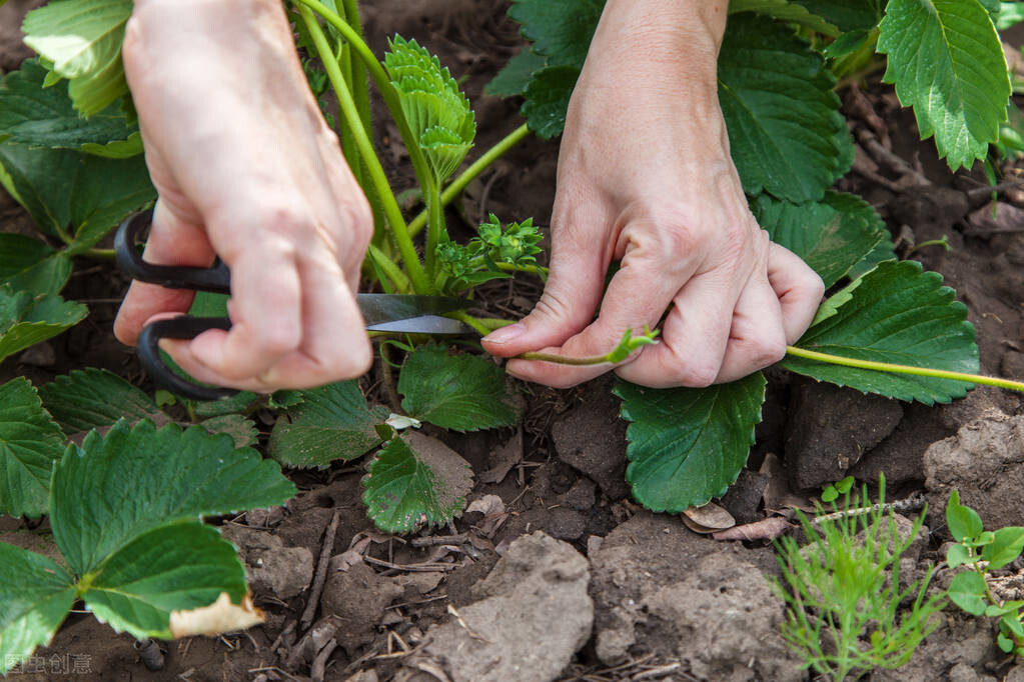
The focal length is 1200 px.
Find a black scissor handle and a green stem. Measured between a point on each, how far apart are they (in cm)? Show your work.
Black scissor handle: pixel (164, 271), depth ≈ 49.9 cm
Green stem: pixel (367, 155), depth ≈ 58.2 cm
Offset in the image plane ≈ 9.6 cm
Depth offset = 58.2 − 49.9 = 8.3 cm
Distance = √(offset in the image plane² + depth offset²) = √(9.6² + 8.3²) = 12.7 cm
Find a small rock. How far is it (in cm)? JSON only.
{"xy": [834, 430], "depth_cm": 59.9}
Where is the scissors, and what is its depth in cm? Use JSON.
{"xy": [221, 278], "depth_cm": 50.1}
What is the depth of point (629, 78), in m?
0.574
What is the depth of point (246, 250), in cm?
42.4
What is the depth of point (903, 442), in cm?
60.5
